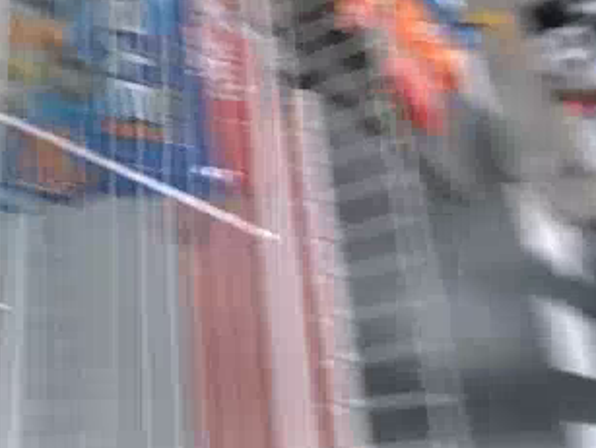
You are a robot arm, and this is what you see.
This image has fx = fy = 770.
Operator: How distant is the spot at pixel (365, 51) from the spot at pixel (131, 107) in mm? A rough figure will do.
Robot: 878 millimetres
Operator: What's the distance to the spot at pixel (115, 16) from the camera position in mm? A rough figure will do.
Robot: 518 millimetres
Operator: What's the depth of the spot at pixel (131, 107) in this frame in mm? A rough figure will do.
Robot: 512 millimetres
